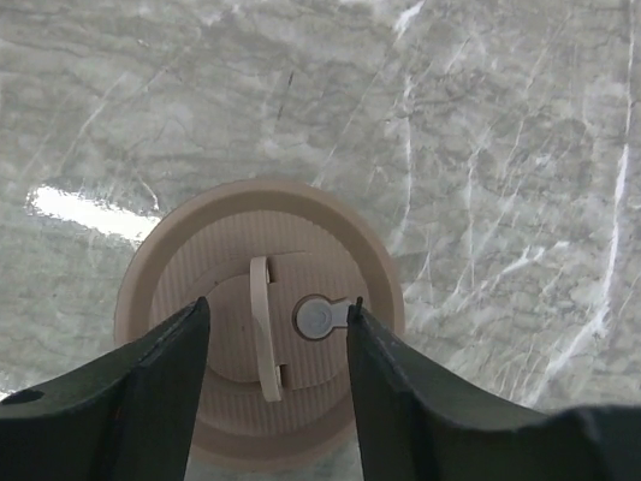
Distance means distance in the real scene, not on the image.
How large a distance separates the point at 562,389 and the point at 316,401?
13.6 cm

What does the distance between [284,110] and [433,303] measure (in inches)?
4.42

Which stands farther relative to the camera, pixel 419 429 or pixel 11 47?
pixel 11 47

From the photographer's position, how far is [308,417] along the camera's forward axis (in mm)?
192

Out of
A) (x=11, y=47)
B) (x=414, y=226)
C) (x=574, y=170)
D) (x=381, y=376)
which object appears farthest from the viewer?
(x=574, y=170)

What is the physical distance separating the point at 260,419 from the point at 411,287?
0.297 feet

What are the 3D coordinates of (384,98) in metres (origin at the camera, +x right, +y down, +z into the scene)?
(0.029, -0.066, 0.222)

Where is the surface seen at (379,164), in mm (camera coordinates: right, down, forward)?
(27, -35, 219)

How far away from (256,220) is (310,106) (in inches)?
2.39

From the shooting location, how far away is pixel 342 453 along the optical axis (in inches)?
8.18

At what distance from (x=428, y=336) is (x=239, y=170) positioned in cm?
11.6

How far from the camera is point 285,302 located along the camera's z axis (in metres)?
0.185

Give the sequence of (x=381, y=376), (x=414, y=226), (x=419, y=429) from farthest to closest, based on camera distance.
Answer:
(x=414, y=226), (x=381, y=376), (x=419, y=429)

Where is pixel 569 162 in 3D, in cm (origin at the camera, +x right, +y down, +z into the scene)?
(12.9, -4.0, 25.1)

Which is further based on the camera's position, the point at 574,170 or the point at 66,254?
the point at 574,170

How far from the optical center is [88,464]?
0.063 meters

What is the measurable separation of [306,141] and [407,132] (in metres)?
0.049

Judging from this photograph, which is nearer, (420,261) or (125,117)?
(125,117)

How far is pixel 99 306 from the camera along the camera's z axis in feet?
0.595

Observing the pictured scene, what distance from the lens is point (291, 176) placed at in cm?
20.7

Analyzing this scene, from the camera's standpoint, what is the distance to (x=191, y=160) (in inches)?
7.67

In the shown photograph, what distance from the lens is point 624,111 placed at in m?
0.263

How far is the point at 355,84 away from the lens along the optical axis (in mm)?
218
